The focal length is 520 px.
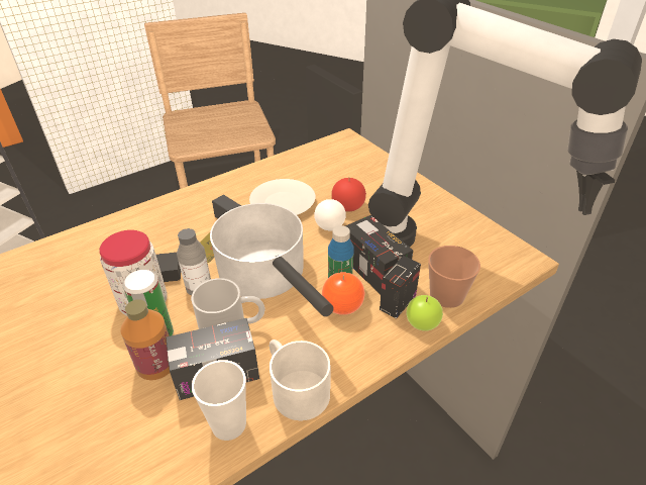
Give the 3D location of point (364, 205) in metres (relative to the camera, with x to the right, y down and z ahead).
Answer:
(0.094, -0.083, 1.166)

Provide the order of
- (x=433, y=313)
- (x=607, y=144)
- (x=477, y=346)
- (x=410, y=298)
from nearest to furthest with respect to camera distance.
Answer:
1. (x=607, y=144)
2. (x=433, y=313)
3. (x=410, y=298)
4. (x=477, y=346)

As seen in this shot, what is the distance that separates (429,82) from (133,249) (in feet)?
1.796

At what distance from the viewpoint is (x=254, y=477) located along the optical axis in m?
1.546

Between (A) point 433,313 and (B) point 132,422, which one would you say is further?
(A) point 433,313

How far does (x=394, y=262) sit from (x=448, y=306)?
0.423 ft

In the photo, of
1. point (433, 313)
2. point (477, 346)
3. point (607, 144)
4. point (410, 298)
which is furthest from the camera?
point (477, 346)

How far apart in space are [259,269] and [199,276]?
0.381 feet

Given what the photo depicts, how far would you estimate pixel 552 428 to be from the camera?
5.432ft

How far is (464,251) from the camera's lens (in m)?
0.926

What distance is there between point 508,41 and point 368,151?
2.096 ft

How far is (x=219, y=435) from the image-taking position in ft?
2.411

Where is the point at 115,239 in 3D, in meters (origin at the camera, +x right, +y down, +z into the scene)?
(-0.348, -0.004, 0.867)

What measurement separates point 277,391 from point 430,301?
11.77 inches

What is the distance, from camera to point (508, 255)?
3.400 ft

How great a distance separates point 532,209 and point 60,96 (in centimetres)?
218.2

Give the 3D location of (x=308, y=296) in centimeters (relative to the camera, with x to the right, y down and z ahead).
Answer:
(-2.3, 8.4, 80.1)

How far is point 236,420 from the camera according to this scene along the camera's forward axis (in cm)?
71.3

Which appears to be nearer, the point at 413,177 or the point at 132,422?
the point at 132,422

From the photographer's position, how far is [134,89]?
256.5 cm

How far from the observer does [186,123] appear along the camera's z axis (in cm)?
226.2

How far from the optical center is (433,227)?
1.104 m

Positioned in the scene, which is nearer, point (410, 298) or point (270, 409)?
point (270, 409)
